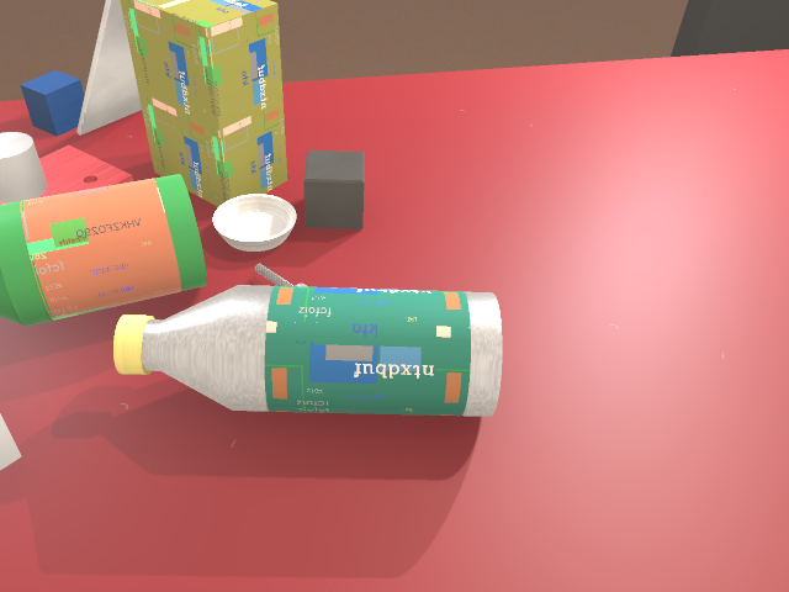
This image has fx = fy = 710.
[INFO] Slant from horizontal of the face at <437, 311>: 5 degrees
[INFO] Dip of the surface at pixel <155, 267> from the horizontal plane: 82 degrees
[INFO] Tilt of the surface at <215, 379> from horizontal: 78 degrees
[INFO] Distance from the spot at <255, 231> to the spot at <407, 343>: 193 mm
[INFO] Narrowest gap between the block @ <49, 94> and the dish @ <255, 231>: 183 mm
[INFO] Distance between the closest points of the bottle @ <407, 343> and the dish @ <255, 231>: 84 mm
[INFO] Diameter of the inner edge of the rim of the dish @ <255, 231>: 50 mm
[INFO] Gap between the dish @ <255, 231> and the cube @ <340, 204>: 6 mm
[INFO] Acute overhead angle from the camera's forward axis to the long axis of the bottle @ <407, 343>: 87 degrees
